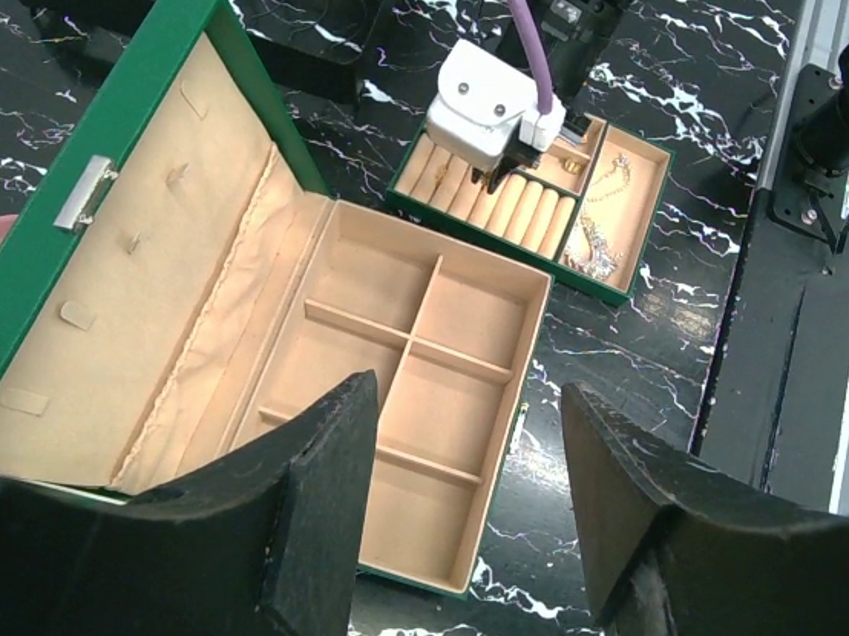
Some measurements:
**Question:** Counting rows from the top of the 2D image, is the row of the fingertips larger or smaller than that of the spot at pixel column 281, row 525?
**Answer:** smaller

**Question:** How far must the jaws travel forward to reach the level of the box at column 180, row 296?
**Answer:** 135 millimeters

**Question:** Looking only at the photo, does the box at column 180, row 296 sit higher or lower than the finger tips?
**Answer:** higher

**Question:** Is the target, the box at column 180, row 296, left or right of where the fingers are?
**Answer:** left

